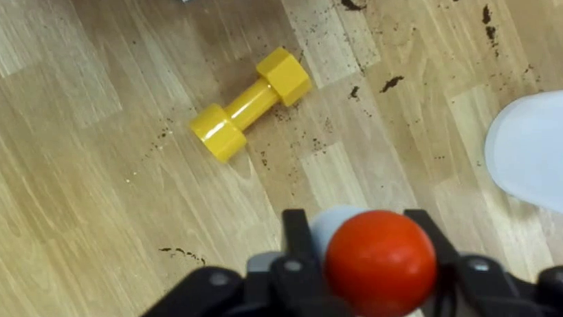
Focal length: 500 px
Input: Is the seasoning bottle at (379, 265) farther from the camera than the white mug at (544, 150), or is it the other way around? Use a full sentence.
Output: Comparing how far the seasoning bottle at (379, 265) and the white mug at (544, 150) are from the camera, the farther is the white mug.
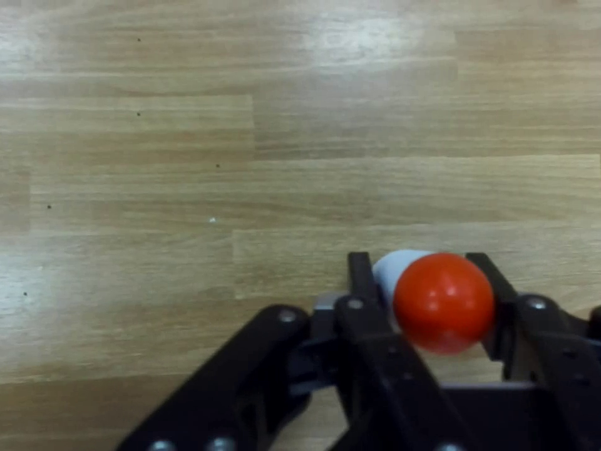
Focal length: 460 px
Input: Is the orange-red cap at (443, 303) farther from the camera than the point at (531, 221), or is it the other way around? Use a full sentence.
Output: Comparing how far the orange-red cap at (443, 303) and the point at (531, 221) are from the camera, the farther is the point at (531, 221).
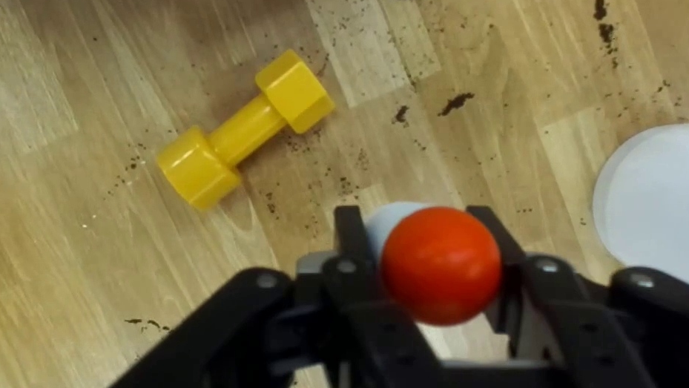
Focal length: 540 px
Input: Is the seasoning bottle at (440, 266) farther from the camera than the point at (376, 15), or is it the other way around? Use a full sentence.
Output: Comparing how far the seasoning bottle at (440, 266) and the point at (376, 15) are from the camera, the farther is the point at (376, 15).
